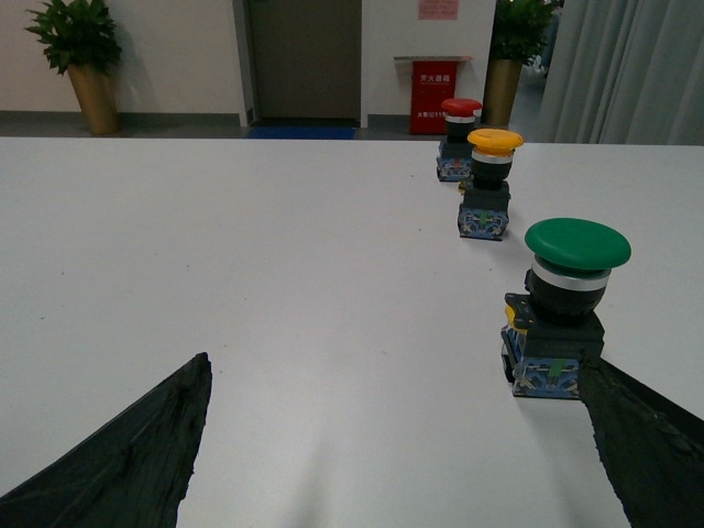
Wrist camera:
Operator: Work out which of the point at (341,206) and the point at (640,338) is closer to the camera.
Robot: Pretty sure it's the point at (640,338).
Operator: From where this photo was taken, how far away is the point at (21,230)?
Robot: Looks like 0.364m.
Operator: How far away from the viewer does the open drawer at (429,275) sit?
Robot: The camera can't see the open drawer from here.
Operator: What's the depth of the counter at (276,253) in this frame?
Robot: The depth is 0.331m.
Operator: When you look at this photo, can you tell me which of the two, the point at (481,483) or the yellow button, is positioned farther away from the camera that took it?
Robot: It would be the yellow button.
